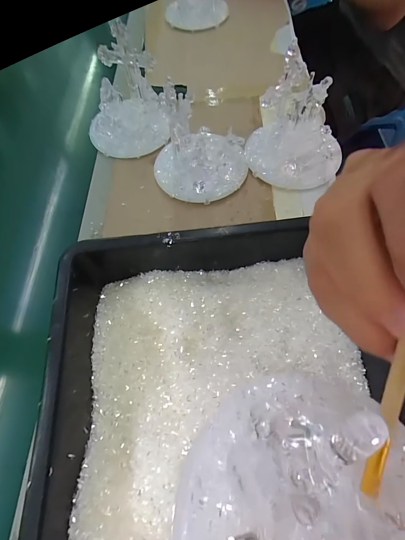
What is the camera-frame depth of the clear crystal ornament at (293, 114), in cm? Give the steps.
Opposite edges: (296, 40), (250, 170)
Actual size across the line of sight ≈ 17.2 cm
Apparent size = √((296 - 250)² + (170 - 40)²) = 138 px
Focal length ≈ 290 px
Depth = focal length × actual size / apparent size = 290 × 17.2 / 138 = 36.1 cm
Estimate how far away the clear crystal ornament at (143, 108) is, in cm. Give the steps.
Opposite edges: (119, 17), (105, 155)
Actual size across the line of sight ≈ 19.4 cm
Apparent size = √((119 - 105)² + (155 - 17)²) = 139 px
Depth = focal length × actual size / apparent size = 290 × 19.4 / 139 = 40.5 cm
